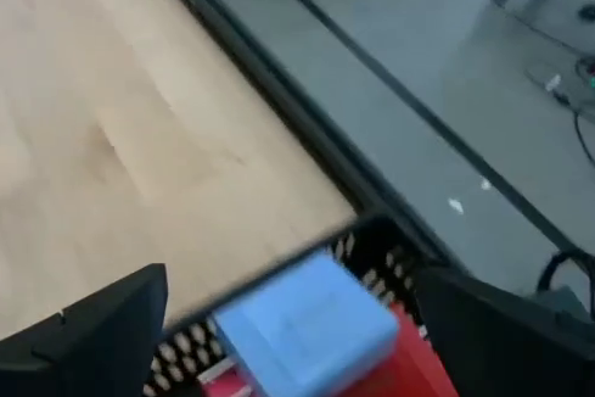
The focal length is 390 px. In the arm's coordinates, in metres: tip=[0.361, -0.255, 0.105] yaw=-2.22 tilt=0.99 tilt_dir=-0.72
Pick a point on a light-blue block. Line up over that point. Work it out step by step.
Light-blue block: at (306, 325)
Spot straight below the gripper: (270, 328)
Gap right in the picture ~ 0.012 m
Gap up in the picture ~ 0.002 m
Picture right, in the arm's axes = (cos(yaw), sin(yaw)) = (cos(-2.22), sin(-2.22)) = (-0.605, -0.797)
Picture up, in the arm's axes = (-sin(yaw), cos(yaw)) = (0.797, -0.605)
Move = gap right * picture right + gap up * picture up = 0.012 * (-0.605, -0.797) + 0.002 * (0.797, -0.605) = (-0.006, -0.011) m
Target = tip + move = (0.361, -0.255) + (-0.006, -0.011) = (0.355, -0.266) m
Distance to move = sqrt((-0.006)**2 + (-0.011)**2) = 0.013 m
Lined up already (within 0.02 m)? 0.013 < 0.02, so yes
